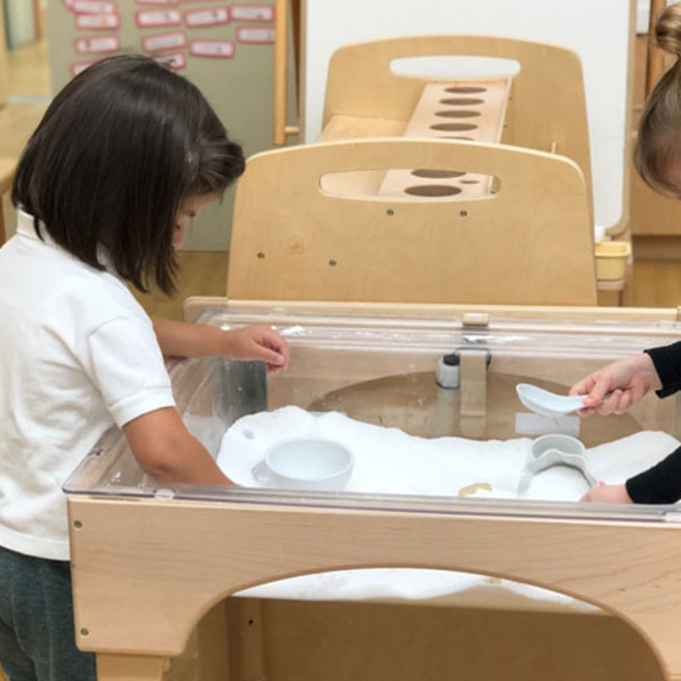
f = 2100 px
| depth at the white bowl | 2.34 m |
